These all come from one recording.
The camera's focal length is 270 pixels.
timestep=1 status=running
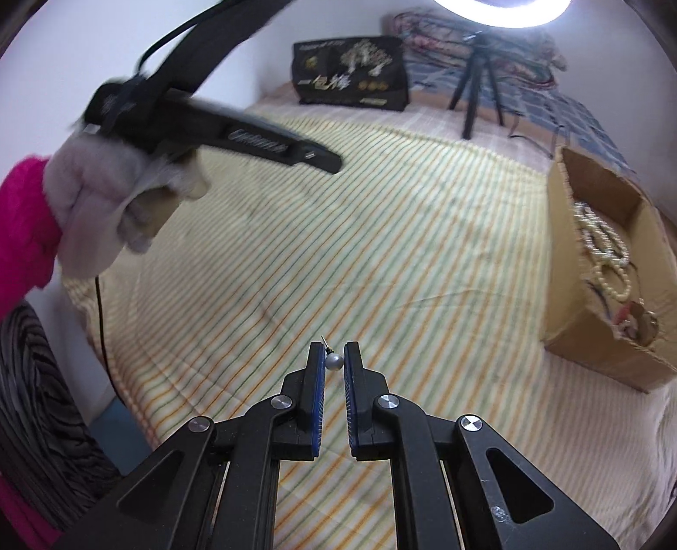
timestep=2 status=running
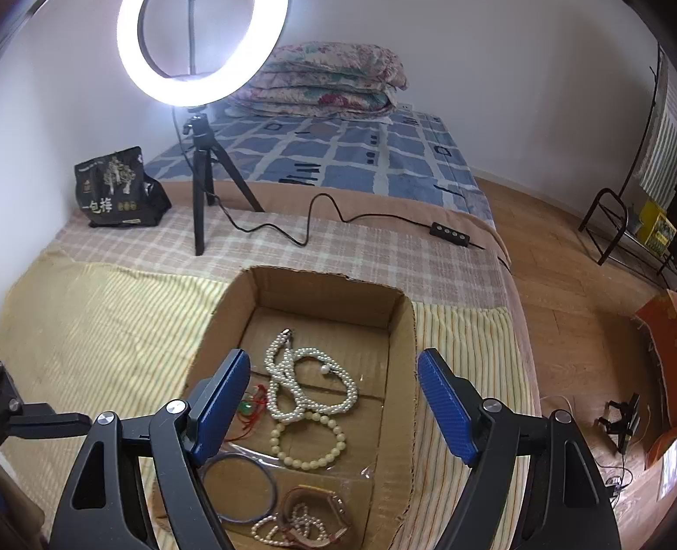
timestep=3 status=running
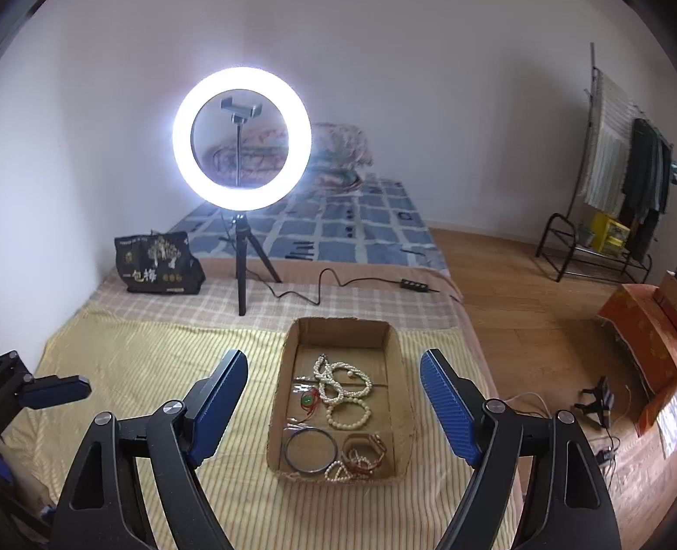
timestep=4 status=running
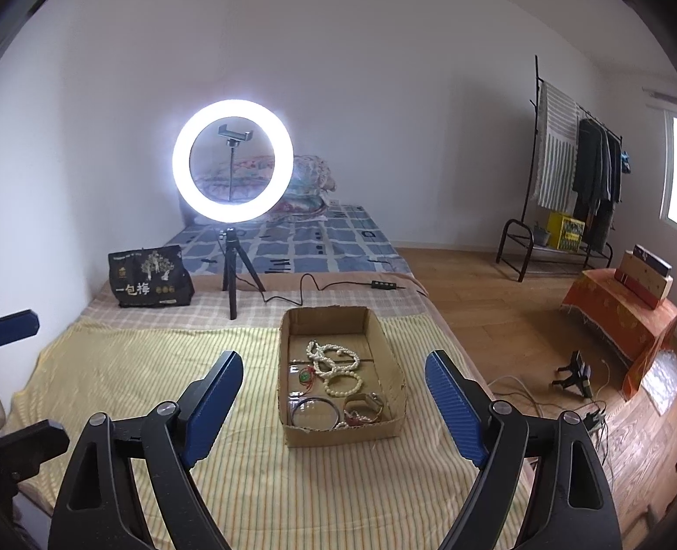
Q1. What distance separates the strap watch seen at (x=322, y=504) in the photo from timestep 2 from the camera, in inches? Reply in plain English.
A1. The strap watch seen at (x=322, y=504) in the photo from timestep 2 lies at roughly 6.3 inches from the camera.

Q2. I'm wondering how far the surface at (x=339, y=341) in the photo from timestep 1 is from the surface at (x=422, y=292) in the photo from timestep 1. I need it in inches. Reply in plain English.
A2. The surface at (x=339, y=341) in the photo from timestep 1 lies at a distance from the surface at (x=422, y=292) in the photo from timestep 1 of about 2.9 inches.

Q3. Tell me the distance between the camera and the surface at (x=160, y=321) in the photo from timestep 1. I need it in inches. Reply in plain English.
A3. Measured from the camera, the surface at (x=160, y=321) in the photo from timestep 1 is 8.3 inches away.

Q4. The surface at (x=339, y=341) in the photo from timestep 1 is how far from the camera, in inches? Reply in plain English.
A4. The scene depth at the surface at (x=339, y=341) in the photo from timestep 1 is 7.4 inches.

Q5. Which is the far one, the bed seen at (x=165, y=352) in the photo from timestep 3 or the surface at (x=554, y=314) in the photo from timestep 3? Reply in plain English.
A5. In terms of distance to the camera, between the bed seen at (x=165, y=352) in the photo from timestep 3 and the surface at (x=554, y=314) in the photo from timestep 3 the larger belongs to the surface at (x=554, y=314) in the photo from timestep 3.

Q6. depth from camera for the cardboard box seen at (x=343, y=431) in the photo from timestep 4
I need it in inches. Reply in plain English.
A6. The depth of the cardboard box seen at (x=343, y=431) in the photo from timestep 4 is 11.3 inches.

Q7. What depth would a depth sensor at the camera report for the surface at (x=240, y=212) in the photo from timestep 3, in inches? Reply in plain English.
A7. The distance from the camera to the surface at (x=240, y=212) in the photo from timestep 3 is 19.4 inches.

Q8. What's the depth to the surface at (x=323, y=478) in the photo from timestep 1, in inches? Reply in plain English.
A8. The camera is separated from the surface at (x=323, y=478) in the photo from timestep 1 by 5.2 inches.

